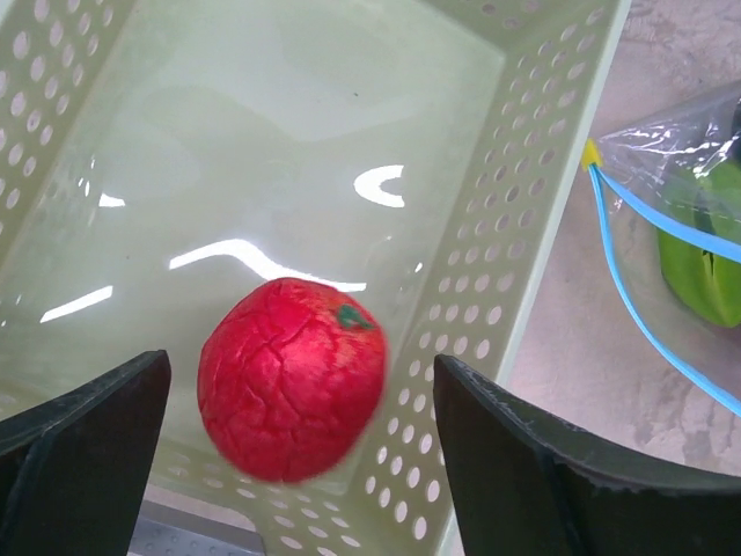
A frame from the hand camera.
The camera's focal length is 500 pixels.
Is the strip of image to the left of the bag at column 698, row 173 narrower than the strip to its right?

no

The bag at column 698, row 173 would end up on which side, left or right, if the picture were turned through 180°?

left

